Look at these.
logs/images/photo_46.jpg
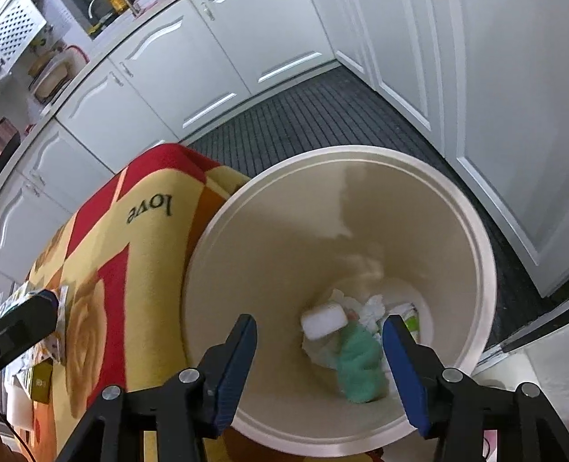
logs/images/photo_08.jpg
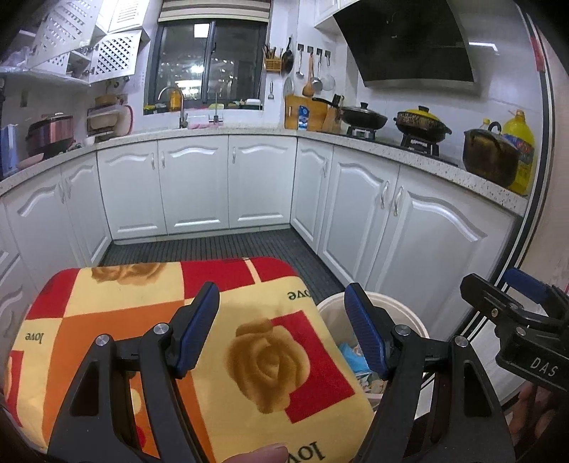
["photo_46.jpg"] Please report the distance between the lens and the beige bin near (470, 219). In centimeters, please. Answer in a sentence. The photo places the beige bin near (470, 219) at a depth of 16.8 cm.
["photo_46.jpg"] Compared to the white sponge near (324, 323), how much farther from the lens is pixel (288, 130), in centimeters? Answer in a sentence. Subtracting the depth of the white sponge near (324, 323) from that of pixel (288, 130) gives 74.1 cm.
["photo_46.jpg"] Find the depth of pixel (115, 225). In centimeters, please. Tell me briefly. Along the camera's viewing axis, pixel (115, 225) is 25.2 cm out.
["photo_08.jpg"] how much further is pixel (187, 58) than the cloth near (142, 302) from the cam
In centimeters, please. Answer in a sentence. The depth gap between the cloth near (142, 302) and the farther pixel (187, 58) is 108.0 cm.
